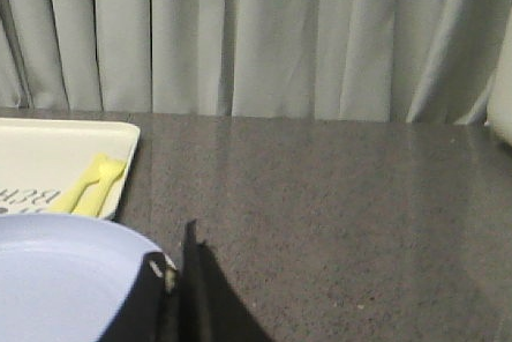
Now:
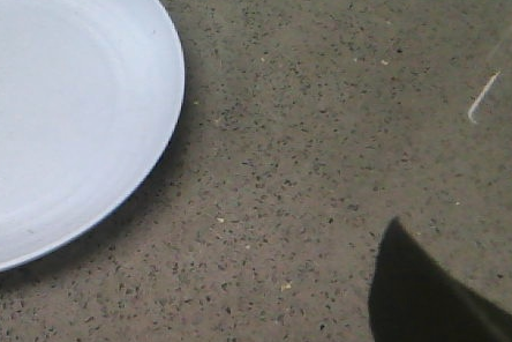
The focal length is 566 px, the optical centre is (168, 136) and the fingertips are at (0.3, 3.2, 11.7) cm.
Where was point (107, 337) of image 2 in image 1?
out of view
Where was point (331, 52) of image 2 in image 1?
[313, 299]
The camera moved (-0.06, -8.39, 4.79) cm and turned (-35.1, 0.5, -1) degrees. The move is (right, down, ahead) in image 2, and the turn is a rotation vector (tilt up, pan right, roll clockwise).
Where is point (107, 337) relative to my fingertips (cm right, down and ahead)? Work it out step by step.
In image 1: out of view, so can't triangulate
Depth by eye ≈ 24.6 cm
Right of the camera = (x − centre x) × depth ÷ focal length = (107 − 168) × 24.6 ÷ 566 = -2.7 cm
Down from the camera = (y − centre y) × depth ÷ focal length = (337 − 136) × 24.6 ÷ 566 = 8.7 cm
Offset = (right, down, depth) − fingertips = (-2.7, 8.7, 24.6) − (0.3, 3.2, 11.7) = (-3.0, 5.5, 12.9) cm
If I closed now, would that point be between the fingertips? no
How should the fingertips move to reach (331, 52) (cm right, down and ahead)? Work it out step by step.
In image 1: (313, 299)
Lens distortion: small
With the camera's turn undone = (313, 299) rotated by (35.1, -0.5, 1) degrees = (310, -57)
Parallax in y = -57 − 52 = -109 px
Pixels from centre = -57 − 136 = -193 px
Depth = (focal length × move down − pixels from centre × move ahead) ÷ parallax = (566 × (-8.39) − (-193) × 4.79) ÷ (-109) = (-4748.74 − (-924.47)) ÷ (-109) = -3824.27 ÷ (-109) = 35.1 cm
Right of the camera = (x − centre x) × depth ÷ focal length = (331 − 168) × 35.1 ÷ 566 = 10.1 cm
Down from the camera = (y − centre y) × depth ÷ focal length = (52 − 136) × 35.1 ÷ 566 = -5.2 cm
Offset = (right, down, depth) − fingertips = (10.1, -5.2, 35.1) − (0.3, 3.2, 11.7) = (9.8, -8.4, 23.4) cm
If I closed now, would that point be between the fingertips? no
